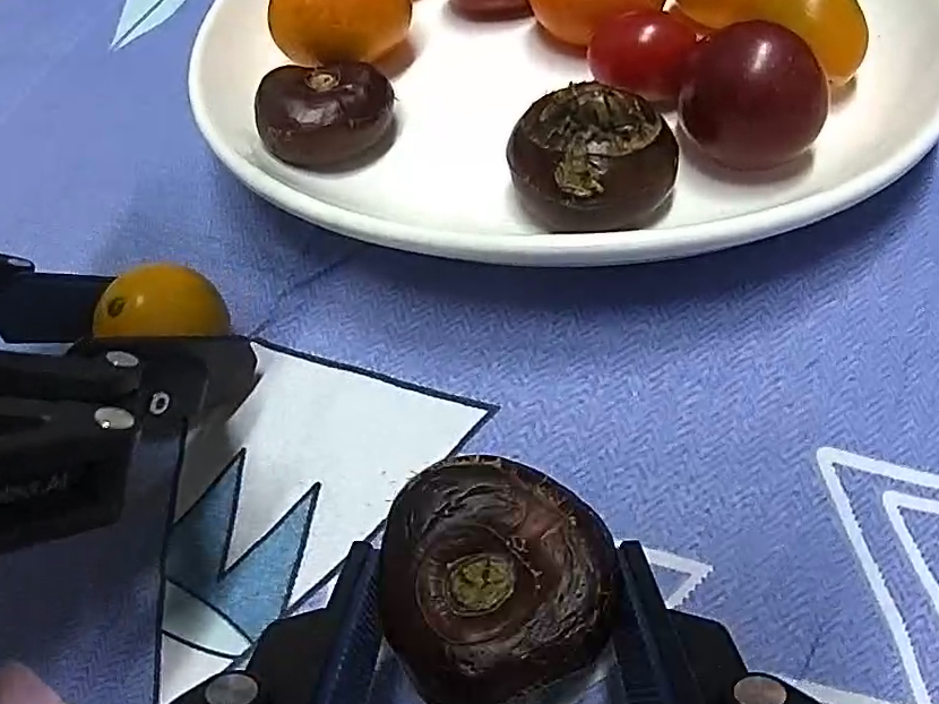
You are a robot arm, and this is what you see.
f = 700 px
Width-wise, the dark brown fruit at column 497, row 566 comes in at 4.0cm.
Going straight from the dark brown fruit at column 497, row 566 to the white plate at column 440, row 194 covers 11.1cm.
